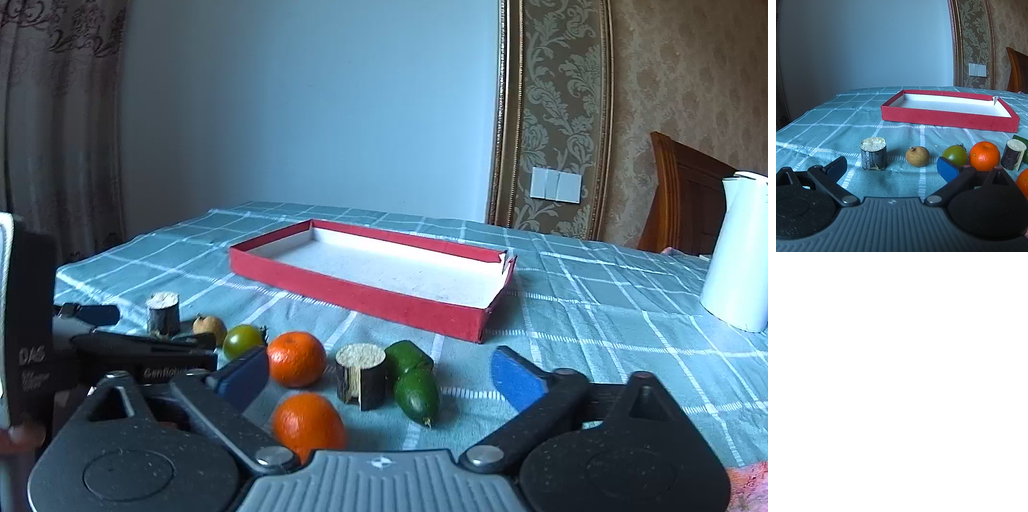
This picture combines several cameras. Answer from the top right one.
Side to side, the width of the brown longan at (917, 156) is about 30 millimeters.
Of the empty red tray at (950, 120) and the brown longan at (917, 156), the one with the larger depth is the empty red tray.
